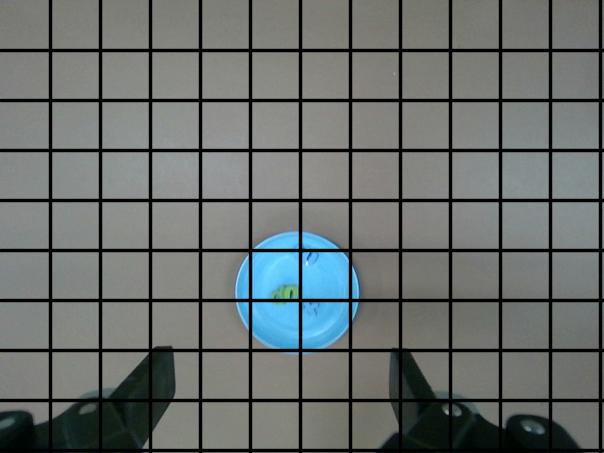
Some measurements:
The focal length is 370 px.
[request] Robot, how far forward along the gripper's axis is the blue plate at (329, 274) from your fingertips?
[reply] 44.1 centimeters
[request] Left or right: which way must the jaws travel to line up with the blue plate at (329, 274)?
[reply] right
